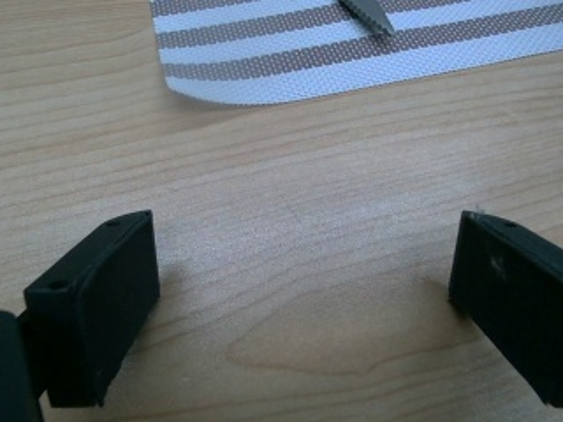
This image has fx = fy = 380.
**Depth reading at the point at (528, 287)? Answer in centimetres. Digits only.**
7.1

**Depth reading at the point at (326, 357)? Answer in centimetres. Digits only.**
9.7

**Depth reading at the point at (125, 317)? Answer in centimetres. Digits only.**
7.4

**Depth reading at the point at (296, 218)? Answer in centimetres. Digits only.**
11.5

**Depth reading at the point at (535, 83)? Answer in centimetres. Digits only.**
14.6

